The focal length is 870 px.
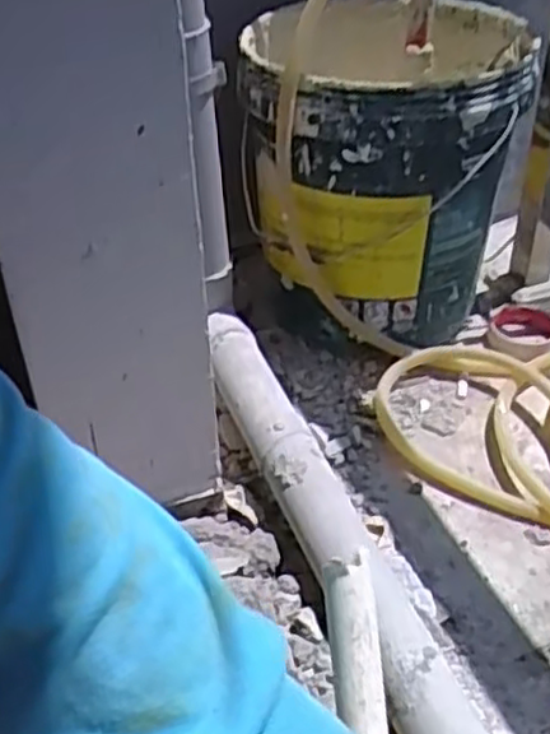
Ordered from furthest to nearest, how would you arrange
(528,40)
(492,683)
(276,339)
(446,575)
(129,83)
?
(276,339), (528,40), (446,575), (492,683), (129,83)

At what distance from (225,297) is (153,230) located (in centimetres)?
32.4

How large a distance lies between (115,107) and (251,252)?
2.195 feet

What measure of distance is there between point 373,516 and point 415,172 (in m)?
0.338

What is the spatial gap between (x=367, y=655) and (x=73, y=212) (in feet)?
1.255

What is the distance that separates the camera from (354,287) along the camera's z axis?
3.197ft

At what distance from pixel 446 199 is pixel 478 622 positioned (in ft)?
1.358

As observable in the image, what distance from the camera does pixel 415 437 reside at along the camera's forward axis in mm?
930

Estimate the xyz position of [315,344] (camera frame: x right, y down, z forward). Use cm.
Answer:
(4.7, -2.6, 103.2)

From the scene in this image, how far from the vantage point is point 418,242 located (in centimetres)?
93.0

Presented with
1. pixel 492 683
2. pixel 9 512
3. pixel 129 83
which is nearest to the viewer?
pixel 9 512

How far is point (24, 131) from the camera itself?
0.555 metres

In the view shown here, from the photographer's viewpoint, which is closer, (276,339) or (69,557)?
(69,557)

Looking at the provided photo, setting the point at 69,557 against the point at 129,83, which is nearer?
the point at 69,557

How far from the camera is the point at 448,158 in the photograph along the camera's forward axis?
2.866 feet

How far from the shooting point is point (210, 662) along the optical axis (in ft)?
0.924

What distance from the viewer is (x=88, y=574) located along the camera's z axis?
0.270 metres

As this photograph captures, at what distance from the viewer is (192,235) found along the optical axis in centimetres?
64.4

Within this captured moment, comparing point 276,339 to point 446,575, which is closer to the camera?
point 446,575

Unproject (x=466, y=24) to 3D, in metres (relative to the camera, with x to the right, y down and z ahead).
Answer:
(0.219, -0.390, 1.043)

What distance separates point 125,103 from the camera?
563 millimetres

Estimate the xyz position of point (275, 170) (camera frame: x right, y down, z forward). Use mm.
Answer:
(0, -202, 921)

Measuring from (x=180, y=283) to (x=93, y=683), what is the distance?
0.429 m
